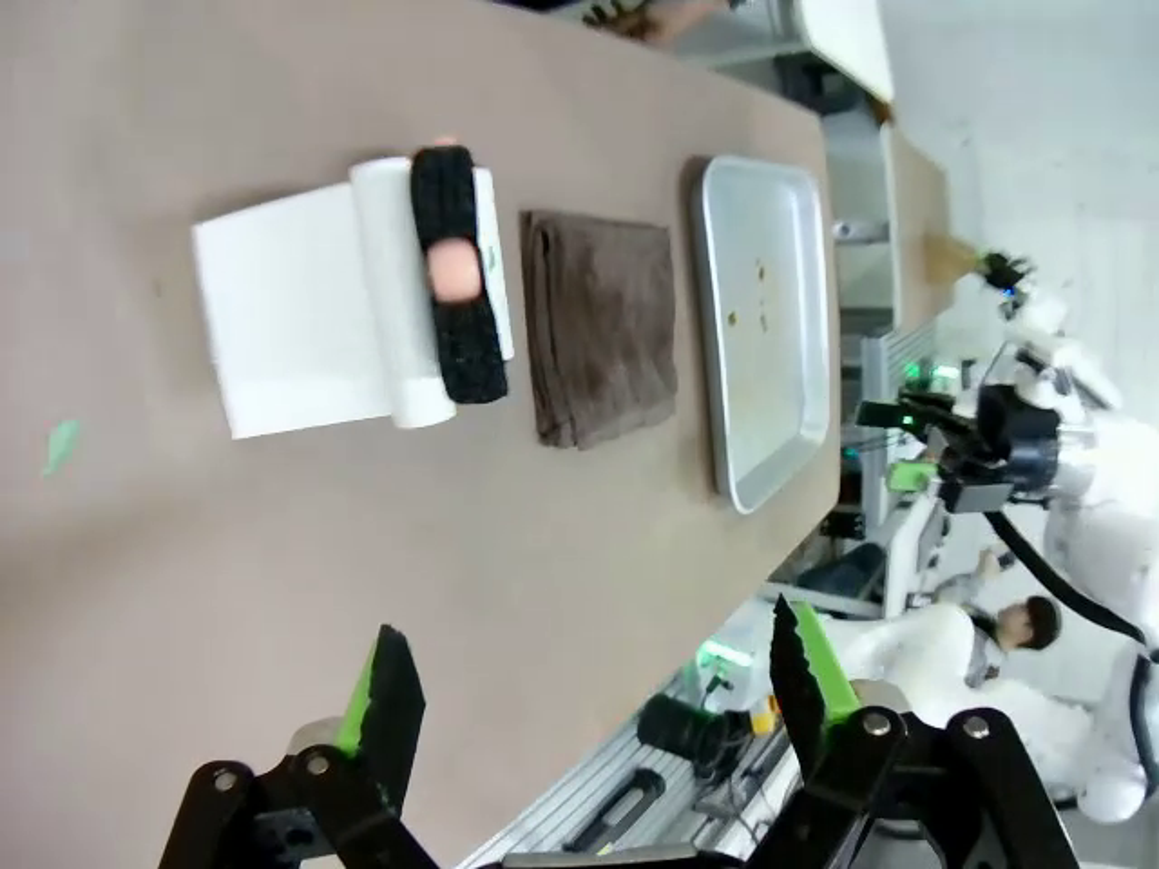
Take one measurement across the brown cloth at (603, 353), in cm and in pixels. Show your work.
Actual span: about 16.3 cm
Edge pixels: (593, 218), (610, 438)
Apparent span = sqrt((610 - 593)^2 + (438 - 218)^2) = 221 px
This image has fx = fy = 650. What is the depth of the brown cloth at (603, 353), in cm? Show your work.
Distance = focal length * actual span / apparent span = 650 * 16.3 / 221 = 47.9 cm
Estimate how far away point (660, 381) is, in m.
0.530
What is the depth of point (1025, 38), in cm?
240.0
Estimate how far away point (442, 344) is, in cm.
19.6
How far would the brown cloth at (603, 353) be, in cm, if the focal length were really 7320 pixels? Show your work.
Distance = focal length * actual span / apparent span = 7320 * 16.3 / 221 = 539.9 cm
